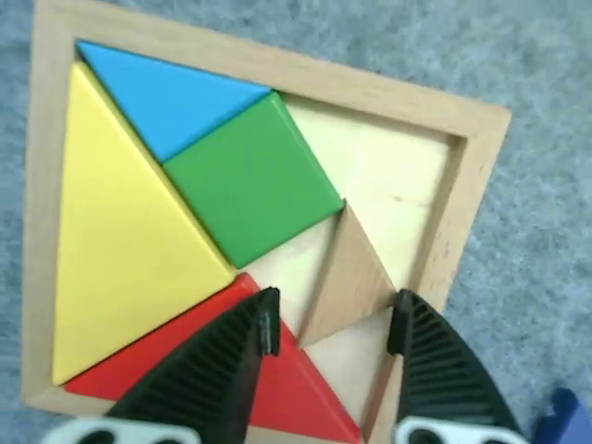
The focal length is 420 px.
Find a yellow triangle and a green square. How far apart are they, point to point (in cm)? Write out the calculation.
Yellow triangle: pixel (139, 261), depth ≈ 13.6 cm
Green square: pixel (253, 182), depth ≈ 12.8 cm
Difference in the image plane ≈ 4.5 cm
Depth difference = 13.6 - 12.8 = 0.8 cm
Total distance = √(difference in the image plane² + depth difference²) = √(4.5² + 0.8²) = 4.6 cm
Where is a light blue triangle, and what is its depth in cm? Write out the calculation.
Location: (173, 104)
Edges: (152, 151), (174, 64)
Span in pixels = √((174 - 152)² + (151 - 64)²) = 90 px
Actual span ≈ 2.6 cm
Distance = focal length × actual span / span in pixels = 420 × 2.6 / 90 = 12.1 cm
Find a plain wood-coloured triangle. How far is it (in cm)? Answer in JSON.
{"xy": [354, 289], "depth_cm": 13.9}
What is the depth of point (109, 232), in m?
0.134
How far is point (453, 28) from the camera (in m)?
0.120
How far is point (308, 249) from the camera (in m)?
0.141
